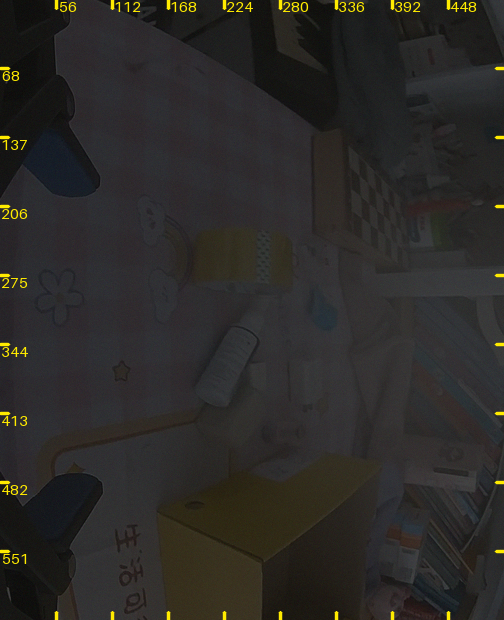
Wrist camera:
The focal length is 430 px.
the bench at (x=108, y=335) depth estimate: 31 cm
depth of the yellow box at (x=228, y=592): 28 cm
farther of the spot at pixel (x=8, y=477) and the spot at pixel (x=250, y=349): the spot at pixel (x=250, y=349)
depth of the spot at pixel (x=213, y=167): 40 cm
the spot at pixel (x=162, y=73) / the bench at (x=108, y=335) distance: 25 cm
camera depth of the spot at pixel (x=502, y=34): 64 cm
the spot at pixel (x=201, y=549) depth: 30 cm
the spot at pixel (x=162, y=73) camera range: 35 cm
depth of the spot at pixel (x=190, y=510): 34 cm
